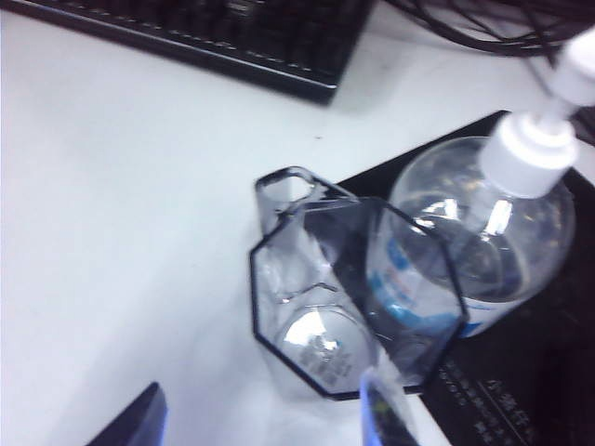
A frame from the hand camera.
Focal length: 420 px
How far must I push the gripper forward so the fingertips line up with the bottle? 98 mm
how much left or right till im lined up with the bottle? right 86 mm
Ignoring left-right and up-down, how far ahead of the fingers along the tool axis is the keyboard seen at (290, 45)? 272 mm
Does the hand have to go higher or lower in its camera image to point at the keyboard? up
